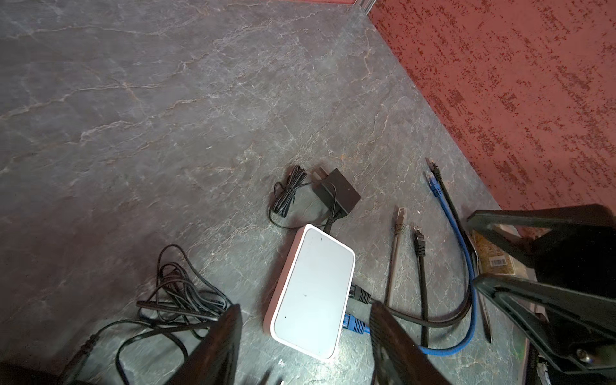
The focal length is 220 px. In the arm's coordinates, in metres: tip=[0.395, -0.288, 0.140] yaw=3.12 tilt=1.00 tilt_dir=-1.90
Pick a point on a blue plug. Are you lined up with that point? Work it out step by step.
Blue plug: at (354, 324)
Spot straight below the gripper: (242, 312)
Gap right in the image: about 0.113 m
Gap up in the image: about -0.012 m
Image right, in the arm's axes = (cos(yaw), sin(yaw)) = (cos(3.12), sin(3.12)) = (-1.000, 0.022)
Image up, in the arm's axes = (-sin(yaw), cos(yaw)) = (-0.022, -1.000)
Move = gap right * image right + gap up * image up = 0.113 * (-1.000, 0.022) + (-0.012) * (-0.022, -1.000) = (-0.113, 0.014) m
New position = tip + move = (0.395, -0.288) + (-0.113, 0.014) = (0.282, -0.274) m
Distance to move = sqrt((-0.113)^2 + 0.014^2) = 0.114 m
Lined up (within 0.02 m)? 0.114 >= 0.02, so no
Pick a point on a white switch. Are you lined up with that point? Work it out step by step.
White switch: at (314, 289)
Spot straight below the gripper: (242, 312)
Gap right in the image: about 0.062 m
Gap up in the image: about 0.018 m
Image right, in the arm's axes = (cos(yaw), sin(yaw)) = (cos(3.12), sin(3.12)) = (-1.000, 0.022)
Image up, in the arm's axes = (-sin(yaw), cos(yaw)) = (-0.022, -1.000)
Move = gap right * image right + gap up * image up = 0.062 * (-1.000, 0.022) + 0.018 * (-0.022, -1.000) = (-0.062, -0.017) m
New position = tip + move = (0.395, -0.288) + (-0.062, -0.017) = (0.333, -0.305) m
Distance to move = sqrt((-0.062)^2 + (-0.017)^2) = 0.064 m
Lined up (within 0.02 m)? 0.064 >= 0.02, so no
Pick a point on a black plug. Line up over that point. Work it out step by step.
Black plug: at (361, 295)
Spot straight below the gripper: (242, 312)
Gap right in the image: about 0.137 m
Gap up in the image: about 0.016 m
Image right, in the arm's axes = (cos(yaw), sin(yaw)) = (cos(3.12), sin(3.12)) = (-1.000, 0.022)
Image up, in the arm's axes = (-sin(yaw), cos(yaw)) = (-0.022, -1.000)
Move = gap right * image right + gap up * image up = 0.137 * (-1.000, 0.022) + 0.016 * (-0.022, -1.000) = (-0.137, -0.013) m
New position = tip + move = (0.395, -0.288) + (-0.137, -0.013) = (0.258, -0.301) m
Distance to move = sqrt((-0.137)^2 + (-0.013)^2) = 0.138 m
Lined up before the move (within 0.02 m)? 0.138 >= 0.02, so no
